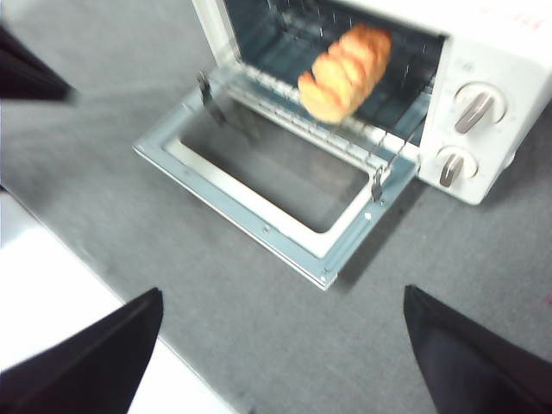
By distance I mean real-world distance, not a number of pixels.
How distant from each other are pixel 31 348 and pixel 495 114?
1.613ft

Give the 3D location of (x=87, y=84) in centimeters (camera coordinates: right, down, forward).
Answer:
(-30.3, -18.9, 60.7)

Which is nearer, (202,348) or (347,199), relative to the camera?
(202,348)

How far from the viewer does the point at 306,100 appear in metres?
0.39

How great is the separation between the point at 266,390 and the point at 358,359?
0.291 feet

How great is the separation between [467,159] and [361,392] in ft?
0.73

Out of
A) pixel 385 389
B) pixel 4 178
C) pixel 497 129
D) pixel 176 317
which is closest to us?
pixel 497 129

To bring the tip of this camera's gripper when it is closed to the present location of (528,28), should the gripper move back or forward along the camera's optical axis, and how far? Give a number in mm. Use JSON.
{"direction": "forward", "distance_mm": 124}

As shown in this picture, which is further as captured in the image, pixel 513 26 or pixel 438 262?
pixel 438 262

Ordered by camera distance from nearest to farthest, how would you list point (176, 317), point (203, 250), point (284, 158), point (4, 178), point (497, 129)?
1. point (497, 129)
2. point (176, 317)
3. point (203, 250)
4. point (284, 158)
5. point (4, 178)

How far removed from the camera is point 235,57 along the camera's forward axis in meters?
0.51

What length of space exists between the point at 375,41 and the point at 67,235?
0.41 m

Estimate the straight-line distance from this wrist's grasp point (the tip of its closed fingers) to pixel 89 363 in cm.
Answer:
5.8

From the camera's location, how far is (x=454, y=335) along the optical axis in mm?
90

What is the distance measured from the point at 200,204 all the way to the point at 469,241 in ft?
0.98

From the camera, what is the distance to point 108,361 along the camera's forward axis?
9.1cm

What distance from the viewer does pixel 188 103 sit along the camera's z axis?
507mm

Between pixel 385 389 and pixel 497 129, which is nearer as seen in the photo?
pixel 497 129

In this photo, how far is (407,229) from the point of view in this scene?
41.1 cm

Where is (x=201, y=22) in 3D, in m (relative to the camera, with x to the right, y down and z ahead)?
(-0.101, -0.226, 0.482)

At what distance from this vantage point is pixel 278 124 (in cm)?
50.9

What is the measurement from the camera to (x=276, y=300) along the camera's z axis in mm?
397

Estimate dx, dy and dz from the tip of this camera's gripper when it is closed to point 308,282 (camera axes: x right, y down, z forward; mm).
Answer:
(25, 50, 278)

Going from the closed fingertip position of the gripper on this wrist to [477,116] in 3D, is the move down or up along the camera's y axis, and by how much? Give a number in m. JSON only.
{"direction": "up", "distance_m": 0.092}

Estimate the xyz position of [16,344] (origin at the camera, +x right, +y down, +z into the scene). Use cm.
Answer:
(-28.7, 15.0, 41.9)

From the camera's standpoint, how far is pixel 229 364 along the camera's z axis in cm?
37.4

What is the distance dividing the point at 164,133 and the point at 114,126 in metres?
0.12
